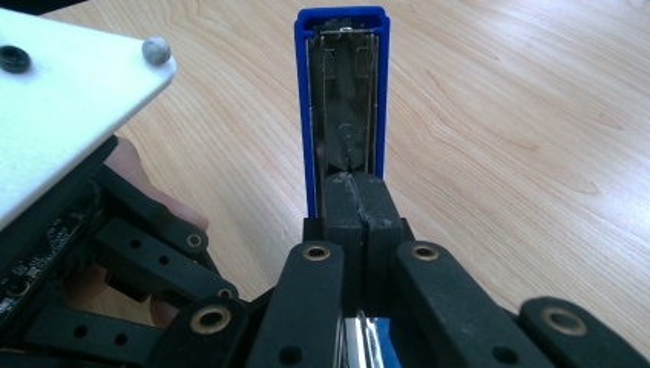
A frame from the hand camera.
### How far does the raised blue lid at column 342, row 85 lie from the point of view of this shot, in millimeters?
Around 97mm

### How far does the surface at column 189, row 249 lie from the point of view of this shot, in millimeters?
Around 114mm

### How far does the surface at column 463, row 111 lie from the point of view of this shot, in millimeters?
Around 236mm

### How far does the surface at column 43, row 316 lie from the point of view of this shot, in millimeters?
Around 84mm

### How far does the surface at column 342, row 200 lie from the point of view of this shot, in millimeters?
Around 87mm

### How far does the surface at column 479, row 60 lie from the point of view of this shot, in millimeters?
Around 269mm

